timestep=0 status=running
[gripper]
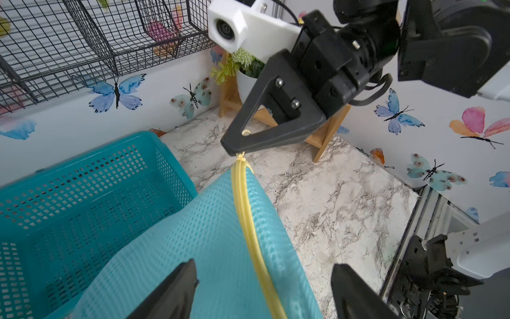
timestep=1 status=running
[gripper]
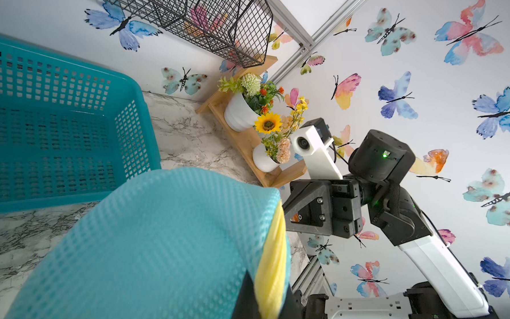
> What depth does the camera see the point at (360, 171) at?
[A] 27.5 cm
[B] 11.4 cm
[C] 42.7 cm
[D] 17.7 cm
A
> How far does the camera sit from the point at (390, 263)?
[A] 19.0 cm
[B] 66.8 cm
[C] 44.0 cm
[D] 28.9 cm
B
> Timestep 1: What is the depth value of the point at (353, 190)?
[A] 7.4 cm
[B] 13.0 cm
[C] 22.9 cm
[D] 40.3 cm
C
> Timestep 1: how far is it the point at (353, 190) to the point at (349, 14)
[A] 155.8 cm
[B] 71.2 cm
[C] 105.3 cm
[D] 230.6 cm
B
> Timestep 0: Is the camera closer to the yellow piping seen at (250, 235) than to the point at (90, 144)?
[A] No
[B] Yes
B
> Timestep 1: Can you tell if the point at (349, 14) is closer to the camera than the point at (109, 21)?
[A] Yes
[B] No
B
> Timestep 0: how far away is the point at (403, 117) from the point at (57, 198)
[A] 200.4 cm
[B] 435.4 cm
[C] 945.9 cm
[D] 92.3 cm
D
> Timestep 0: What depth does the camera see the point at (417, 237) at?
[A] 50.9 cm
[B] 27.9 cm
A
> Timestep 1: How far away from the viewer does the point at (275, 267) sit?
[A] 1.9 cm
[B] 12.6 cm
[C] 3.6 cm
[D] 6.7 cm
D
